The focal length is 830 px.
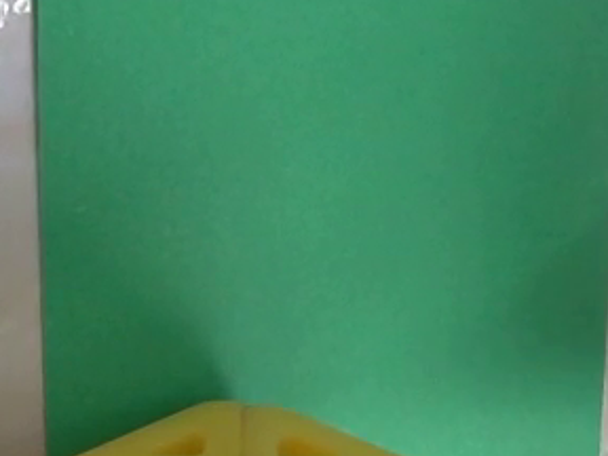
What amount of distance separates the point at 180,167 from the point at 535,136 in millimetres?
60

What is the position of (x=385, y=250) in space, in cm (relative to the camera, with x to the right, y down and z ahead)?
(1.0, 0.3, 10.8)

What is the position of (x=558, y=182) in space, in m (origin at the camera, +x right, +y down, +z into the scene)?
(0.038, -0.007, 0.129)

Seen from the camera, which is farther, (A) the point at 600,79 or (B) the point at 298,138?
(A) the point at 600,79

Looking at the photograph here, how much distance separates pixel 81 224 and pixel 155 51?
1.9 centimetres

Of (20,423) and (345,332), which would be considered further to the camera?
(345,332)

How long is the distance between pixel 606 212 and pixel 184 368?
8.0 centimetres

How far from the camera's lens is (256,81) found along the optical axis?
90 mm

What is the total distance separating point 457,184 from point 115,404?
0.178 feet

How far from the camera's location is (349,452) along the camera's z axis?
81mm

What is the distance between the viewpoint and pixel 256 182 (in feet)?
0.304

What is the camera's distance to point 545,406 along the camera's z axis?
0.137 m

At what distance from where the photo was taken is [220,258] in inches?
3.61

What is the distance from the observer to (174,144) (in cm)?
8.5

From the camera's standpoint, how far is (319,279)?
0.332ft

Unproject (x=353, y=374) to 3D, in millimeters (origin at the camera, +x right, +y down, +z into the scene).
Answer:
(6, 18, 108)

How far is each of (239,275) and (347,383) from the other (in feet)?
0.076

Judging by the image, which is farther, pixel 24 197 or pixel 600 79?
pixel 600 79

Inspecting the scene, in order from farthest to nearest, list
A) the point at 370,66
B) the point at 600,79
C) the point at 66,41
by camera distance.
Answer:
the point at 600,79 → the point at 370,66 → the point at 66,41

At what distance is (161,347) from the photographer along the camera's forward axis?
0.292 feet

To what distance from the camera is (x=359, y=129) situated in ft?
0.331

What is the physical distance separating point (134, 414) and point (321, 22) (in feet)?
0.157

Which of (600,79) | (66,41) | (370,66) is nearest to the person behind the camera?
(66,41)
